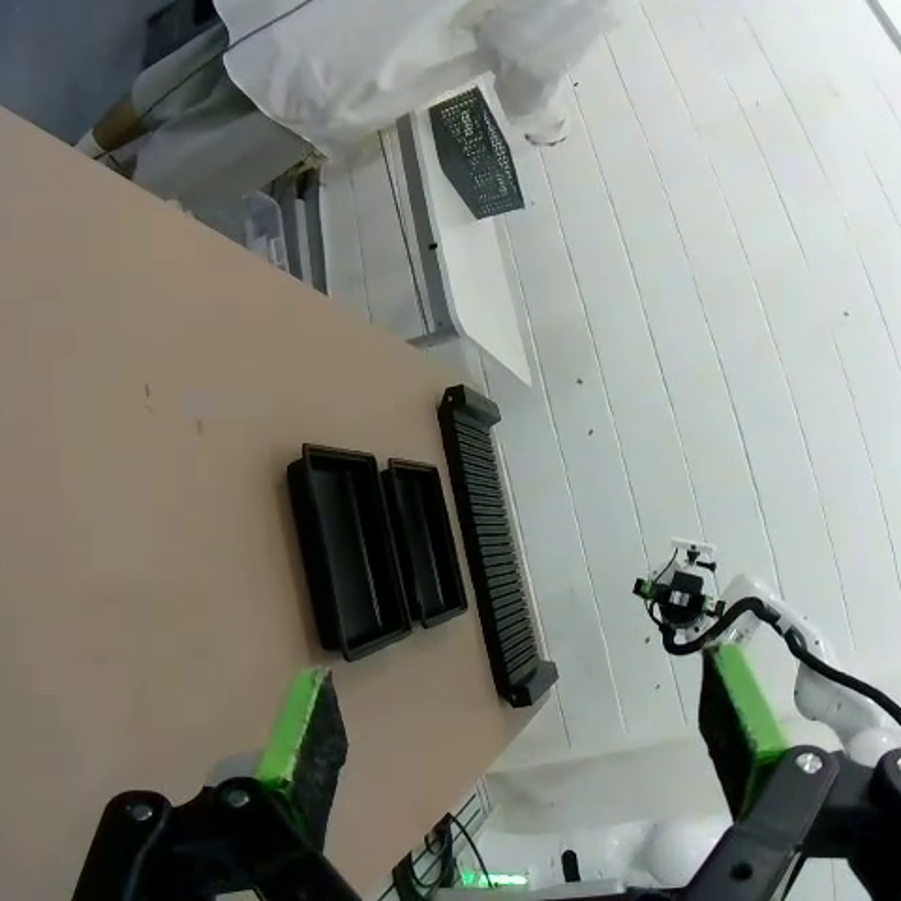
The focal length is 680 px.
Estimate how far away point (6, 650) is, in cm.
25.6
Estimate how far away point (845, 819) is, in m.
0.09
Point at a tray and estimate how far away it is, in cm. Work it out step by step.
Pixel: (357, 601)
Edges: (326, 447), (369, 654)
Size in the image = √((369 - 326)² + (654 - 447)²) = 211 px
Physical size ≈ 19.2 cm
Depth = focal length × physical size / size in the image = 680 × 19.2 / 211 = 61.9 cm
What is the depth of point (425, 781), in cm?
64.8
